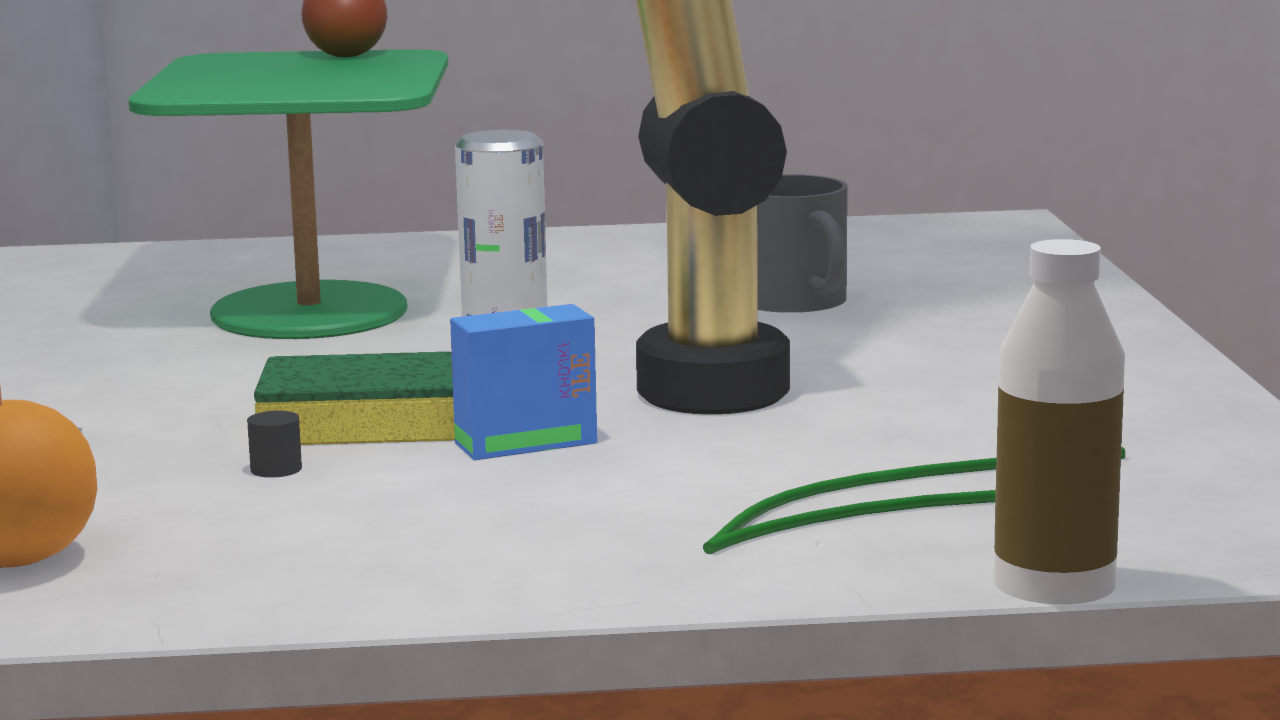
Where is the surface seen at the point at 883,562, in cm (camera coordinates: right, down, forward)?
(11.3, 9.4, 109.9)

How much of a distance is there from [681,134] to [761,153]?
0.047 m

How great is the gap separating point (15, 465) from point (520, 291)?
424 millimetres

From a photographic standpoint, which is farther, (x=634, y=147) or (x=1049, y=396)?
(x=634, y=147)

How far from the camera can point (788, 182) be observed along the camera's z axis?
1.590 metres

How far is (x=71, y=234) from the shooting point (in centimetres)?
505.5

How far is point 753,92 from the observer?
4115mm

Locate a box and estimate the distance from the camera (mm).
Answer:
(524, 381), 1254 mm

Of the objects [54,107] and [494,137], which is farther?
[54,107]

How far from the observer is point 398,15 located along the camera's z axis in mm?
4549

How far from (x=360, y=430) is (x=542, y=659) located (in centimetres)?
29.3

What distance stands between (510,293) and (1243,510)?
1.559 feet

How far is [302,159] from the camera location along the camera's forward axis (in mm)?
1522

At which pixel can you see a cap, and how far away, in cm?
(274,444), 122.8 cm

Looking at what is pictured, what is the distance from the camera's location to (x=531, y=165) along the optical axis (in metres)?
1.416

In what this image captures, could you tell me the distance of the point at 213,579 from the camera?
3.585 ft

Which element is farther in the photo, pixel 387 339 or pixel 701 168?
pixel 387 339

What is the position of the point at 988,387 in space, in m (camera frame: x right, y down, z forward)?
(0.202, 0.016, 1.369)

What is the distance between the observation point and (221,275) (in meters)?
1.666
